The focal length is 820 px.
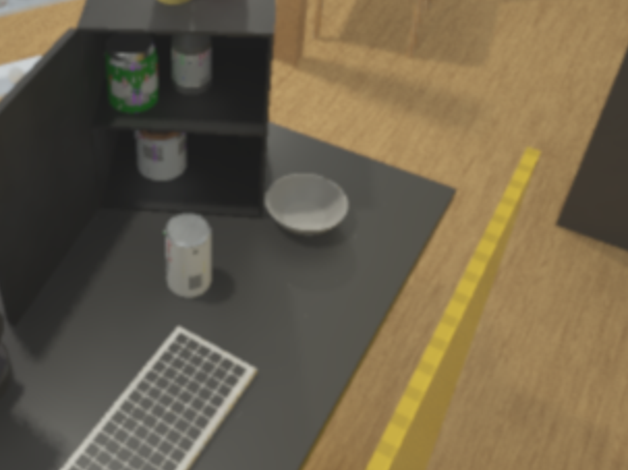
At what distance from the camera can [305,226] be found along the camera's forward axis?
138.2 cm

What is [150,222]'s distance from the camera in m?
1.357

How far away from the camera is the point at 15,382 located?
112.2cm

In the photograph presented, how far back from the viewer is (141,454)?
106.0 cm

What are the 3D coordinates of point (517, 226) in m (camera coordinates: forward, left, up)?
(2.787, -0.610, 0.036)

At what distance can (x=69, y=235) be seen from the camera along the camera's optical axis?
1.276m

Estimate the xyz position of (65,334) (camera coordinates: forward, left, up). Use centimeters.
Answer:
(118.6, 36.6, -15.1)

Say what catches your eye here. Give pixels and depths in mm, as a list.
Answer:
- bowl (305,203): 1418 mm
- keyboard (150,437): 1077 mm
- jar (160,154): 1367 mm

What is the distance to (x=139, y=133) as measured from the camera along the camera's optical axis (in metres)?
1.362

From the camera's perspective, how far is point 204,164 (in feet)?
4.784

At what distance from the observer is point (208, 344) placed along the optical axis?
3.903 ft
